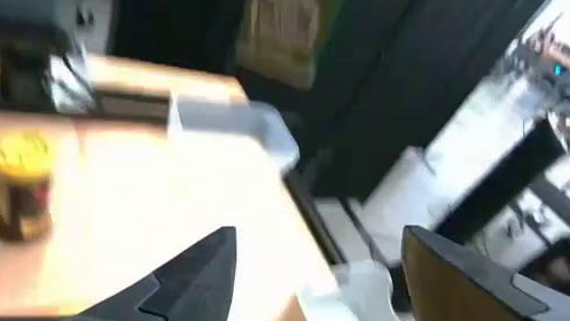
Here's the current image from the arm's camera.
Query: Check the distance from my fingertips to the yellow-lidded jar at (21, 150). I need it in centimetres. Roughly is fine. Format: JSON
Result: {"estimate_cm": 31}
